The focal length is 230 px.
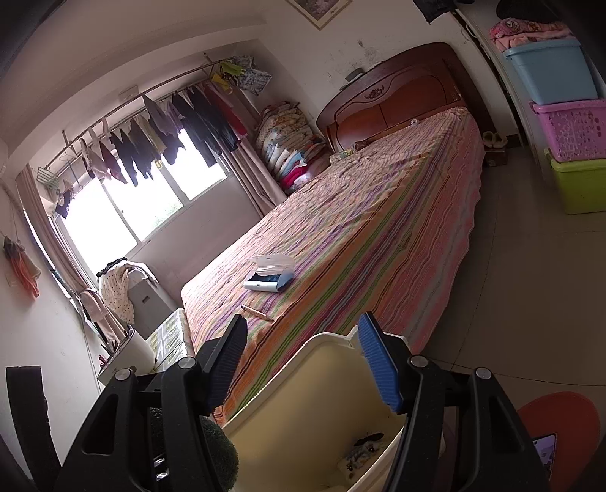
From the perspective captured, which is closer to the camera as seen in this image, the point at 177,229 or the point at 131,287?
the point at 131,287

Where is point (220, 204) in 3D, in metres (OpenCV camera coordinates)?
(-1.050, -0.533, 2.809)

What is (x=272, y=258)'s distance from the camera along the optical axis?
479 millimetres

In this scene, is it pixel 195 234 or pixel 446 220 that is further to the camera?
pixel 195 234

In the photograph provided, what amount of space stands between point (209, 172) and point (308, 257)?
2.816m

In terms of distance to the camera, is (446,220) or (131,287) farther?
(131,287)

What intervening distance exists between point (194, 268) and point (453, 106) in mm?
3028

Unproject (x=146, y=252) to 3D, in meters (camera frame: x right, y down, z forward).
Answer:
(-1.830, 0.048, 2.290)

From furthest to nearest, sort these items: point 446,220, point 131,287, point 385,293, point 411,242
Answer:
point 131,287 > point 446,220 > point 411,242 > point 385,293

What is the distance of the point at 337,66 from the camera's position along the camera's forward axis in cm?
175.5

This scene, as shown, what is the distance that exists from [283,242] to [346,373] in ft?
1.725

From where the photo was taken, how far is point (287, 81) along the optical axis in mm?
2252

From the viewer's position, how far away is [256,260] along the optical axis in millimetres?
553

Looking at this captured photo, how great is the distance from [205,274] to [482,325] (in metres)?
1.269

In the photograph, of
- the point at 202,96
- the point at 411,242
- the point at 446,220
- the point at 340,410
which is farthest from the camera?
the point at 202,96

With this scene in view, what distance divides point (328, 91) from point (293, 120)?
598 millimetres

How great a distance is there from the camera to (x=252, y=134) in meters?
2.835

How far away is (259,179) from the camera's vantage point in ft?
9.302

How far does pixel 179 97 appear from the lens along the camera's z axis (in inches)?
76.84

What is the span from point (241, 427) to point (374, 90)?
2.306 m

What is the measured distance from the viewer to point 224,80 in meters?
2.168

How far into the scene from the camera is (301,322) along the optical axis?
0.363 m

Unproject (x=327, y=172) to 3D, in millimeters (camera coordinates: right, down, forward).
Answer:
(203, -622, 1908)
